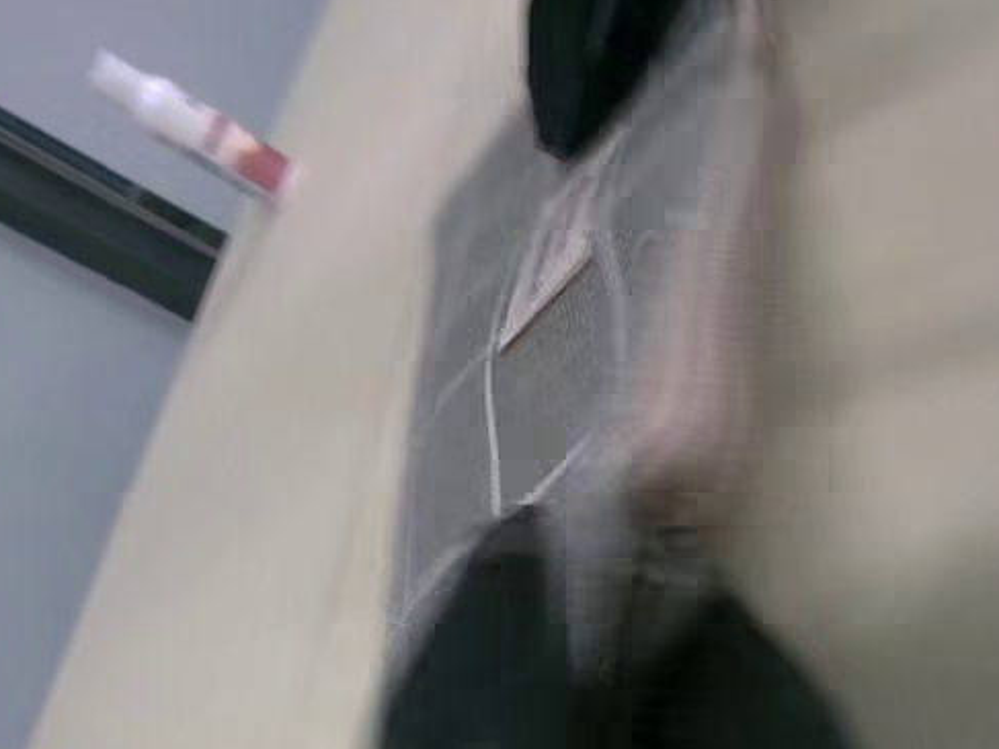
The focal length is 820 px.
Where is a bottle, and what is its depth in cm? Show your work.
Position in the image: (183, 122)
Edge pixels: (175, 146), (202, 103)
Size in the image = √((202 − 175)² + (146 − 103)²) = 51 px
True size ≈ 3.6 cm
Depth = focal length × true size / size in the image = 820 × 3.6 / 51 = 57.9 cm
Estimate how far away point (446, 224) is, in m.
0.268
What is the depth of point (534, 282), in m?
0.172
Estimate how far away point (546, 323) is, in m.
0.155
